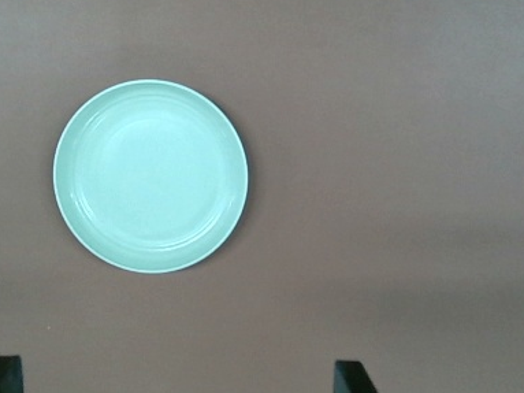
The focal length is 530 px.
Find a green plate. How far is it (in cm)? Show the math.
Position in the image: (149, 162)
Edge pixels: (54, 175), (246, 175)
Size in pixels = 246 - 54 = 192 px
Physical size ~ 19.8 cm
Depth = focal length * physical size / size in pixels = 530 * 19.8 / 192 = 54.7 cm
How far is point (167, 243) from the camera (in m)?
0.564
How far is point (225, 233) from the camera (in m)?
0.544
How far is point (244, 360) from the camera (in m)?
0.588
